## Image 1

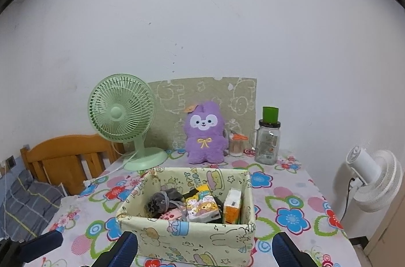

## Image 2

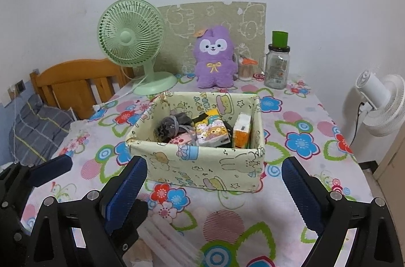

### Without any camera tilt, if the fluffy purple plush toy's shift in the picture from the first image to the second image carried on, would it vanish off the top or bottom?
Top.

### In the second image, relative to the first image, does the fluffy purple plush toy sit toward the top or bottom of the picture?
Top.

